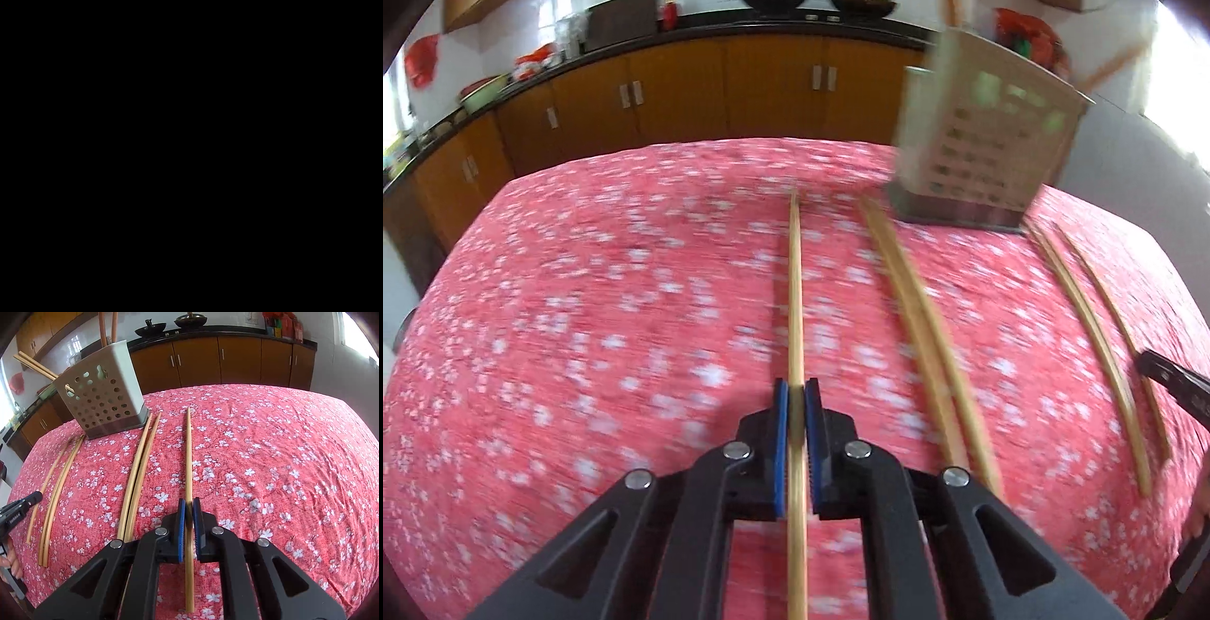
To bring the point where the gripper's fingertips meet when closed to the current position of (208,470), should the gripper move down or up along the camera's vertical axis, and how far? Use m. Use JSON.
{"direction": "up", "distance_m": 0.031}

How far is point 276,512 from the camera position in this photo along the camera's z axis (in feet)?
0.37

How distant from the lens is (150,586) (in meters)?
0.04

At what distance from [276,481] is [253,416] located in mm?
121

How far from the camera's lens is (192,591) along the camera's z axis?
8.0 cm

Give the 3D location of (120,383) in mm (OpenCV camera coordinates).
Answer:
(-94, -113, 162)

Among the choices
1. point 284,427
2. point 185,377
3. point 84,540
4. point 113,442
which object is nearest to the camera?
point 84,540

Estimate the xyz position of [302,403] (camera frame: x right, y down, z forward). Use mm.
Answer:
(251, -139, 229)

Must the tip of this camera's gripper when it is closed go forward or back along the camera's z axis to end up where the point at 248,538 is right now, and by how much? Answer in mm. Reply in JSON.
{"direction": "back", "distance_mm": 26}

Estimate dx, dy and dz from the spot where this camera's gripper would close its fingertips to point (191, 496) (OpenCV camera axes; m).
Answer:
(0.001, -0.009, 0.004)

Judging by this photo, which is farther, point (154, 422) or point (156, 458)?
point (154, 422)

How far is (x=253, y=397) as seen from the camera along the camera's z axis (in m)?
0.25

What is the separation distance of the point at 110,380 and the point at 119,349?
4.6 centimetres

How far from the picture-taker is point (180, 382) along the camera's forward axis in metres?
1.18

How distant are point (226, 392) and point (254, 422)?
114 millimetres

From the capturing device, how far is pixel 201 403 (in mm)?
246

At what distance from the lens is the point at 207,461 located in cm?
16.2

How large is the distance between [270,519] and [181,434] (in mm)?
152

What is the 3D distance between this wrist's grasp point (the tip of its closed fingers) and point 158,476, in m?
0.05

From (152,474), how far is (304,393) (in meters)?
0.42

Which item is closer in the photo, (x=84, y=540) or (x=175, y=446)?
(x=84, y=540)

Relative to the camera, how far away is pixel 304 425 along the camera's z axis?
0.18 metres

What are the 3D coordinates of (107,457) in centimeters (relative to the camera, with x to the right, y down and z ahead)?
(-12.1, -1.2, 19.2)

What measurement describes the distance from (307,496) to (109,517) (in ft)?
0.69

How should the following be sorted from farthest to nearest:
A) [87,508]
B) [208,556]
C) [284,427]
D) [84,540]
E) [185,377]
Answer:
[185,377]
[284,427]
[87,508]
[84,540]
[208,556]

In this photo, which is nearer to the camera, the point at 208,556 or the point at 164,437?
the point at 208,556

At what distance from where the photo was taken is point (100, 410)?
191mm
